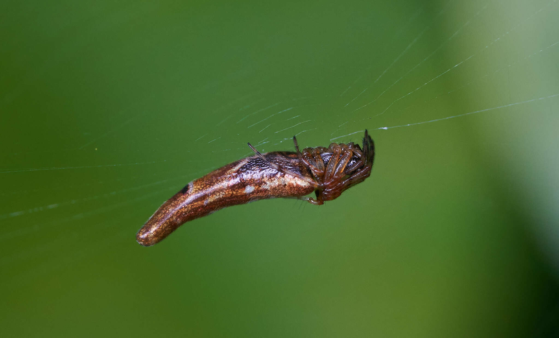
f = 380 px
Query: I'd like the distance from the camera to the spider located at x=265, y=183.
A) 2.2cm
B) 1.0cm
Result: A)
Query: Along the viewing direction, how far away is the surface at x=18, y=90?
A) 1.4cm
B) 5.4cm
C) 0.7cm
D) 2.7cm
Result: D)
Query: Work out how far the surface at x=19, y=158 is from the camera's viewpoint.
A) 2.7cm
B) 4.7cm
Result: A)
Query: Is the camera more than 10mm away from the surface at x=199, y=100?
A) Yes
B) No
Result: A)
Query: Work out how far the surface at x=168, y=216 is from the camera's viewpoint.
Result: 2.0cm
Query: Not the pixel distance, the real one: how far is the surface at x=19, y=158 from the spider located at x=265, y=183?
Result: 1.9cm
